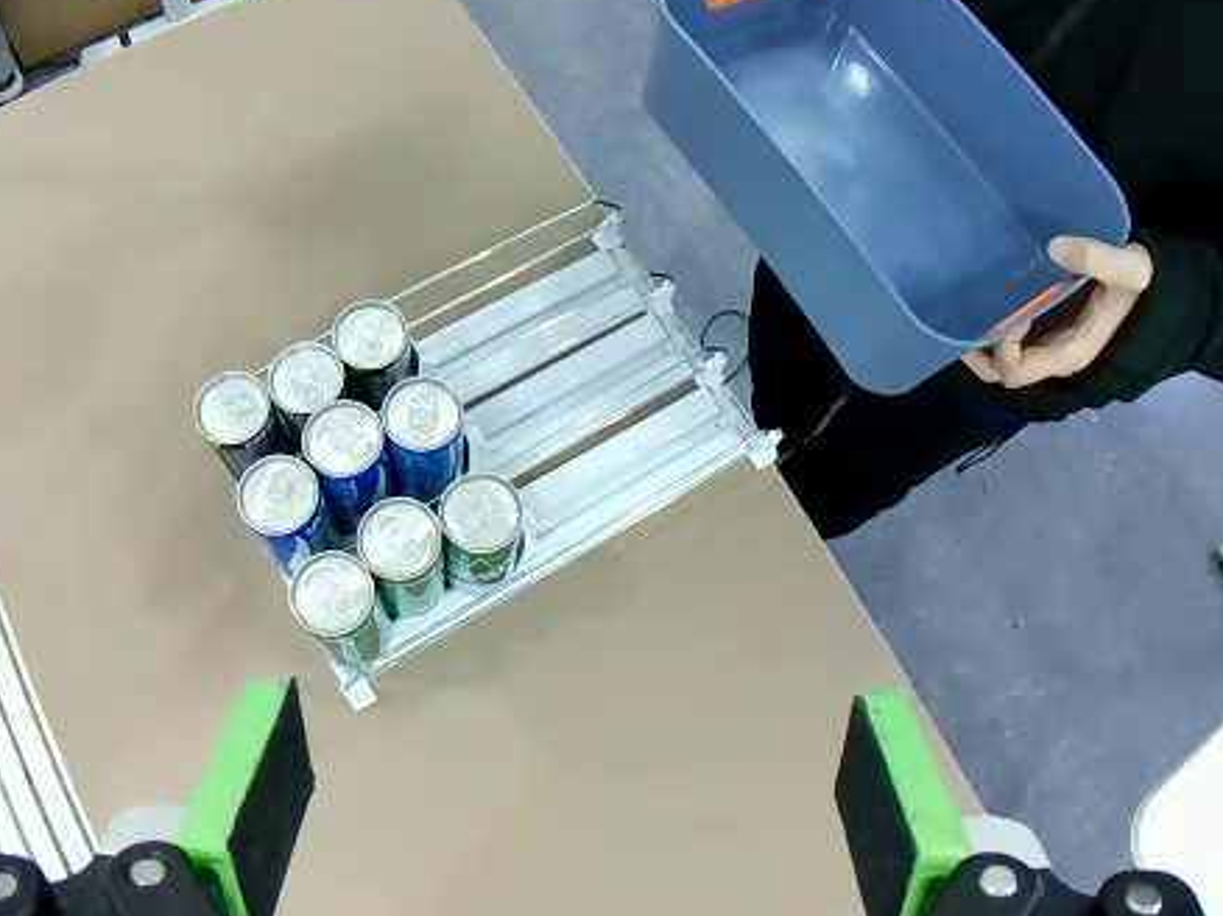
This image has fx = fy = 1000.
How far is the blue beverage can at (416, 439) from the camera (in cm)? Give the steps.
Actual span ≈ 4.9 cm
Endpoints: (386, 439), (464, 439)
Span in pixels = 464 - 386 = 78 px
Distance = focal length * actual span / span in pixels = 1000 * 4.9 / 78 = 62.8 cm
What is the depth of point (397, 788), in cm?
67.8
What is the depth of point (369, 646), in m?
0.65
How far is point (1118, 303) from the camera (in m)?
0.52
